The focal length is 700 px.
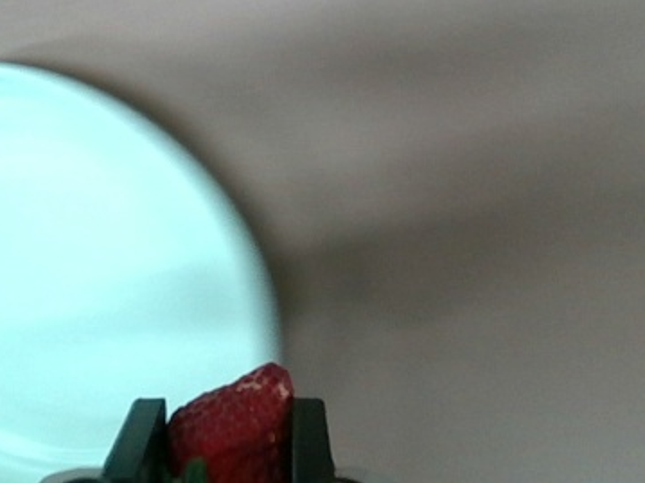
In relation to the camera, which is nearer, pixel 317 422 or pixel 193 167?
pixel 317 422

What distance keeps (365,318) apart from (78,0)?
0.157m

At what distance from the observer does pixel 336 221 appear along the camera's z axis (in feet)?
0.840

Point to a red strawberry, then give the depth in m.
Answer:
(239, 442), 0.147 m

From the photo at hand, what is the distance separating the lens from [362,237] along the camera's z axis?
0.258 m

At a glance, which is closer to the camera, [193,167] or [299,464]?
[299,464]

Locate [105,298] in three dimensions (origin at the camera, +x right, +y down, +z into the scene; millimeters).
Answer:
(-86, 23, 272)

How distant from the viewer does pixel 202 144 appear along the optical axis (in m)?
0.249

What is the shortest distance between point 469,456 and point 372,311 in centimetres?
7.5

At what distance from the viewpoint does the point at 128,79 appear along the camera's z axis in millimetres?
241

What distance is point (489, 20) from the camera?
0.223 m

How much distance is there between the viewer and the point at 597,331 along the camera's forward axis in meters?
0.264

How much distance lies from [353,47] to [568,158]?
0.082 meters

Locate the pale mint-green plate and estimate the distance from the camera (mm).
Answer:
[13, 259], 270 mm

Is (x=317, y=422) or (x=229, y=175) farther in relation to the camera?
(x=229, y=175)

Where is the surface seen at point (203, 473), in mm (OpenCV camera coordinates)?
(-25, 47, 146)

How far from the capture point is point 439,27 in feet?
0.738

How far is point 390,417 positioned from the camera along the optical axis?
0.288 meters

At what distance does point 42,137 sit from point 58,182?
1.8cm
